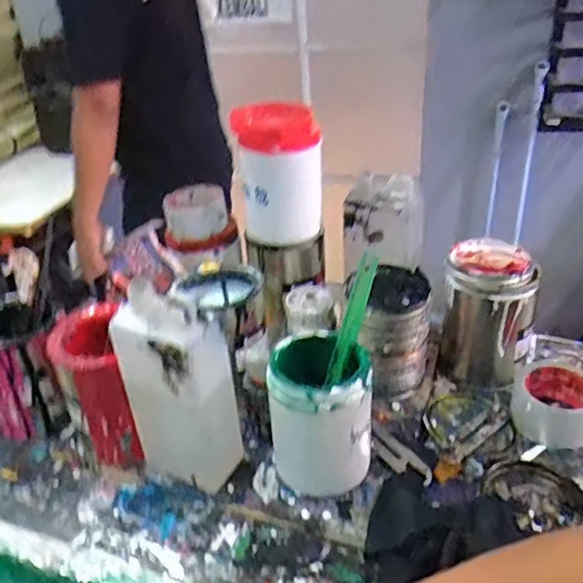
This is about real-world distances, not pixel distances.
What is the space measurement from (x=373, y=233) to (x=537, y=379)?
26.9 centimetres

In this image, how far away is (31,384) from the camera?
69.3 centimetres

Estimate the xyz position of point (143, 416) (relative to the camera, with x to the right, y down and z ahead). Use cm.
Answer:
(-15.4, 13.0, 61.7)

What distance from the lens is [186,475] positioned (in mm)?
633

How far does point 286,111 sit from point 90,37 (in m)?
0.79

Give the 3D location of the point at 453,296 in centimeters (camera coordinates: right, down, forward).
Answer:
(19.7, 0.6, 72.1)

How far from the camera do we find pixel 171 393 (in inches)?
22.24

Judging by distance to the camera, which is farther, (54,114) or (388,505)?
(54,114)

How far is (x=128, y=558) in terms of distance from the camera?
0.57 metres

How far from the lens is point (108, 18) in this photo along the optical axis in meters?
1.26

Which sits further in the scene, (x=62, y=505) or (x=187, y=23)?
(x=187, y=23)

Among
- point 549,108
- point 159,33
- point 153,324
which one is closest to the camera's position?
point 153,324

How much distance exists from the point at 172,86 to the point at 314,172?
30.21 inches

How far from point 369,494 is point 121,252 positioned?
408 mm

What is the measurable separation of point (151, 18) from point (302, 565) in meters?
1.12

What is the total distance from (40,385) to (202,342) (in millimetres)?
272

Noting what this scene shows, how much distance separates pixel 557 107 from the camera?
5.753ft

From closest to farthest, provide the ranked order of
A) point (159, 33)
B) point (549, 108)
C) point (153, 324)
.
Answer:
point (153, 324), point (159, 33), point (549, 108)

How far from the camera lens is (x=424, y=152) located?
2198 millimetres

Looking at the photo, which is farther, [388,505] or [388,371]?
[388,371]

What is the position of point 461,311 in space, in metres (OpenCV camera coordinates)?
(0.209, 0.024, 0.734)

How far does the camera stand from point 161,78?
1.34 metres

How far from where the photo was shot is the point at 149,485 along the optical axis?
0.65 metres
